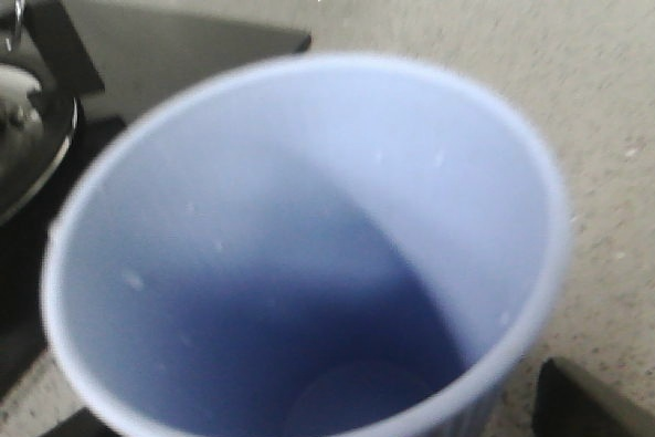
what in-plane offset gets the end effector aligned with the cup in the wrist cam view
Report lengths in inches.

left: 0.5, up: 0.9

How far ahead, along the approach direction, is the cup from the gripper fingers? Report lengths in inches.

1.2

